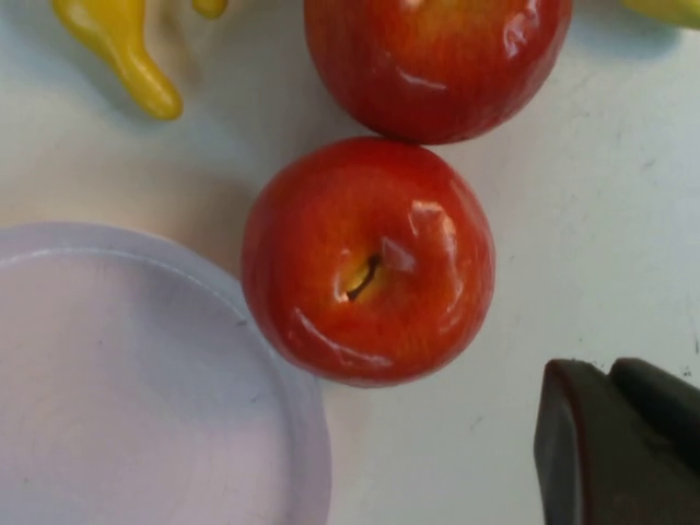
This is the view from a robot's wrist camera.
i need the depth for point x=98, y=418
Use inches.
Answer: 10.2 in
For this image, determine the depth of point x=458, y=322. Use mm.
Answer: 189 mm
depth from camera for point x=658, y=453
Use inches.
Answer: 3.2 in
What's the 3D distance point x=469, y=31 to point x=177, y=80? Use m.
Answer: 0.114 m
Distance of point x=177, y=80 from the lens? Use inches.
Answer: 9.4 in
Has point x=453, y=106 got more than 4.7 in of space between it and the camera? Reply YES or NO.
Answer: YES
